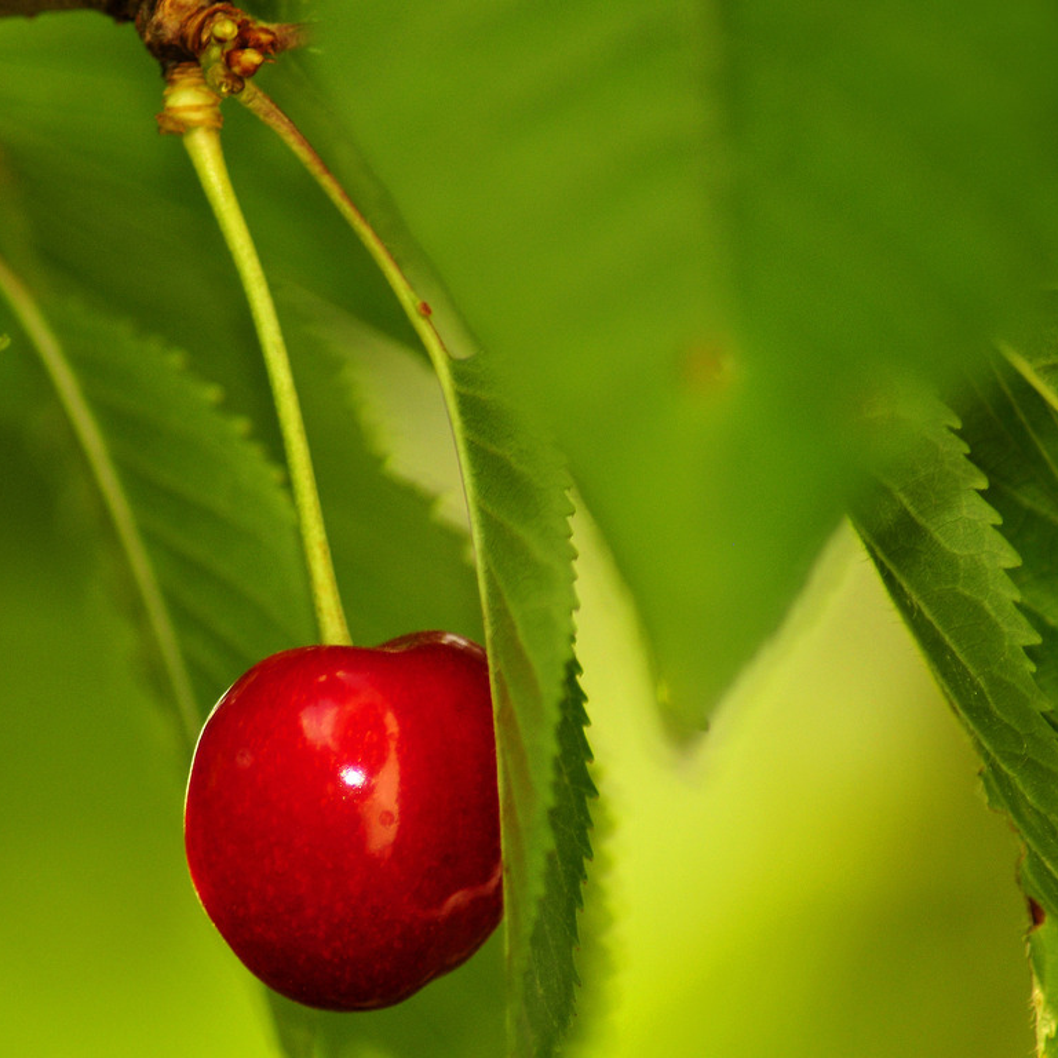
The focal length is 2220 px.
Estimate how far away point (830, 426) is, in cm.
7.6
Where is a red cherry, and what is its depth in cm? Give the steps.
Position in the image: (351, 817)
Edges: (321, 1006), (378, 648)
Apparent size = sqrt((378 - 321)^2 + (1006 - 648)^2) = 363 px
Actual size: about 2.1 cm
Depth = focal length * actual size / apparent size = 2220 * 2.1 / 363 = 12.8 cm
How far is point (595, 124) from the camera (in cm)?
8.2
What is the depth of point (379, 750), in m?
0.13
